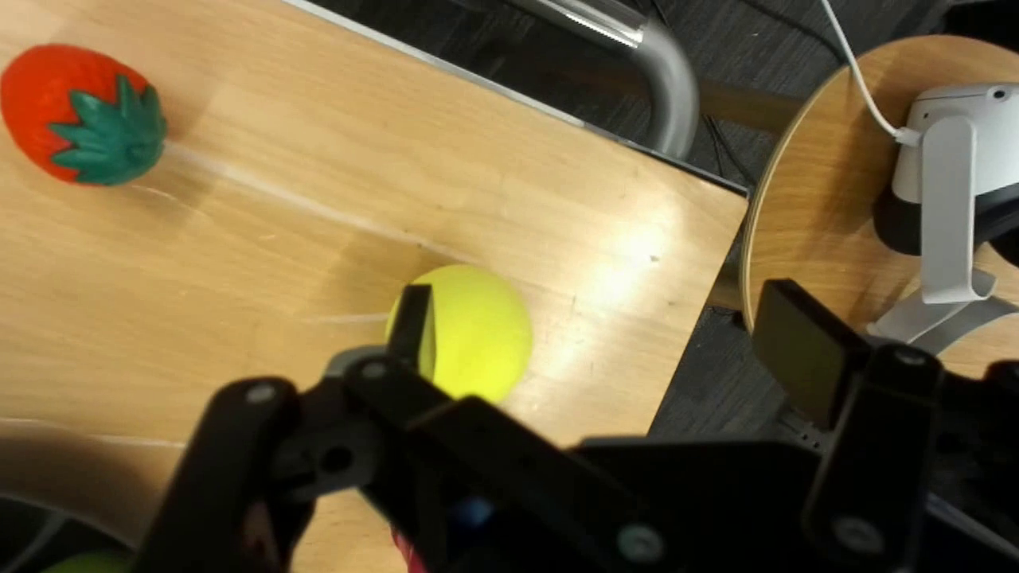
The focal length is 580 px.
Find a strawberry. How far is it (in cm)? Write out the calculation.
Position in the image: (76, 116)
Edge pixels: (83, 48), (83, 184)
Size in the image = 184 - 48 = 136 px
Actual size ≈ 4.1 cm
Distance from the camera = focal length × actual size / size in the image = 580 × 4.1 / 136 = 17.5 cm
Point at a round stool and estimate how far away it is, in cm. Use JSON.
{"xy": [783, 208], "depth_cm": 40.5}
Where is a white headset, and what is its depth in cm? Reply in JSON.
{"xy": [947, 191], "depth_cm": 38.4}
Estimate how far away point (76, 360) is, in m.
0.237
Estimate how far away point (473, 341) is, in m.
0.214
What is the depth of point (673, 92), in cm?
26.9
